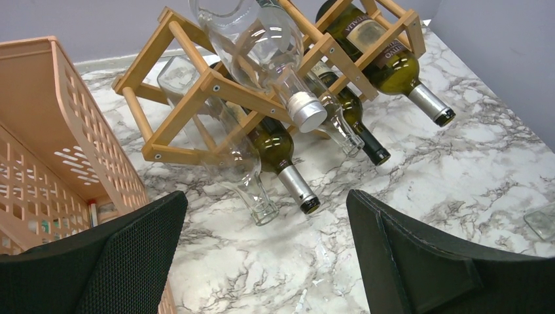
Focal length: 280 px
If each half of the frame held a separate inventory, which half's inventory, right or left, would contain the wine rack at (x=176, y=29)?
left
Measured horizontally, which side edge of the photo is a shorter distance from the dark bottle at (x=392, y=72): left or right?
right
From the camera's perspective, if the gripper moves sideways to knock the dark bottle at (x=392, y=72) aside, is the gripper side farthest from the dark bottle at (x=392, y=72) its left or right?
left
